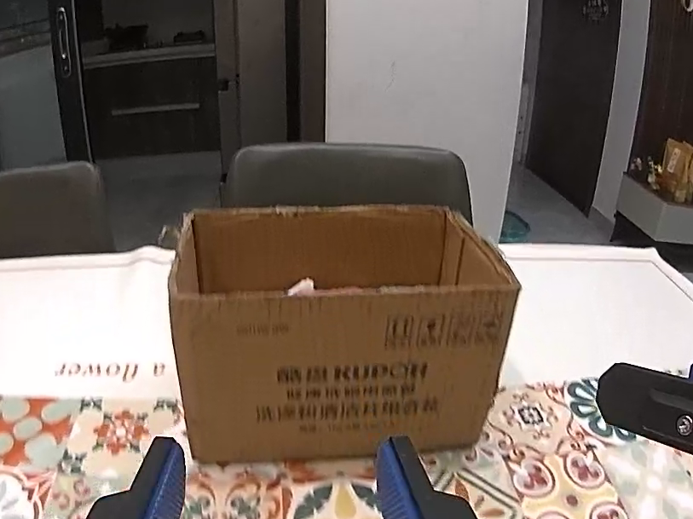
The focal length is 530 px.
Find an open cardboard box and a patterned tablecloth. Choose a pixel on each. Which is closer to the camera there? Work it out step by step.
Open cardboard box: at (343, 335), depth ≈ 33.0 cm
Patterned tablecloth: at (14, 488), depth ≈ 37.1 cm
Depths: 33.0 < 37.1
Answer: open cardboard box
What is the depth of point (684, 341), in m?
0.512
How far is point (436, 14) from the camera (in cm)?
122.6
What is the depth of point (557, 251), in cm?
70.1
